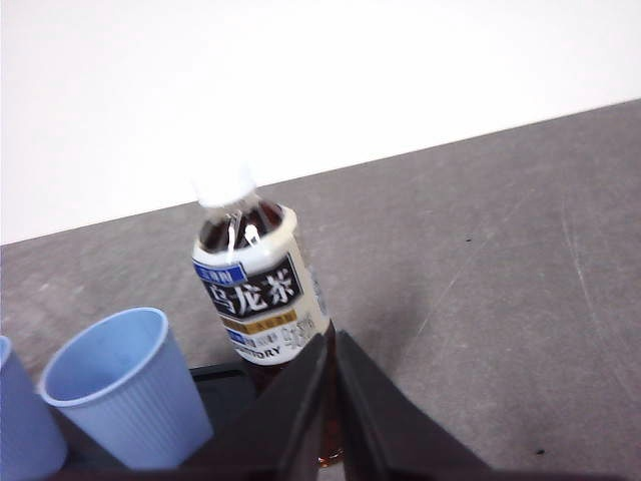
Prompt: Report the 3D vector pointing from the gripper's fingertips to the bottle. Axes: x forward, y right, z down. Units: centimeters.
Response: [11.0, -4.0, -1.4]

